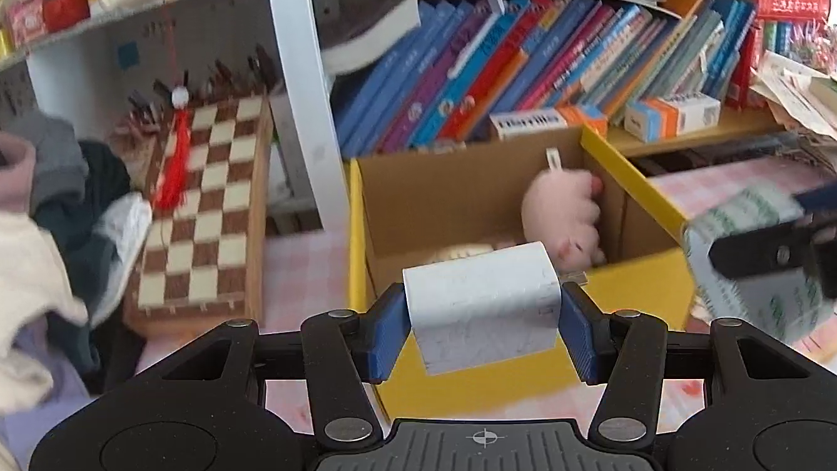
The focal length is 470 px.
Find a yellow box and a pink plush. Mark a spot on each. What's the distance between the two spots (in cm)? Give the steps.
Yellow box: at (415, 203), depth ≈ 46.5 cm
Pink plush: at (560, 212), depth ≈ 43.0 cm
Offset across the image ≈ 14.1 cm
Depth offset = 46.5 - 43.0 = 3.5 cm
Total distance = √(offset across the image² + depth offset²) = √(14.1² + 3.5²) = 14.5 cm
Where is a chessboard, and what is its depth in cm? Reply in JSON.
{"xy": [196, 277], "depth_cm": 36.8}
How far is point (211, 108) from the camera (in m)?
0.492
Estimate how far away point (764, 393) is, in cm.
6.1
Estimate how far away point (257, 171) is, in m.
0.453
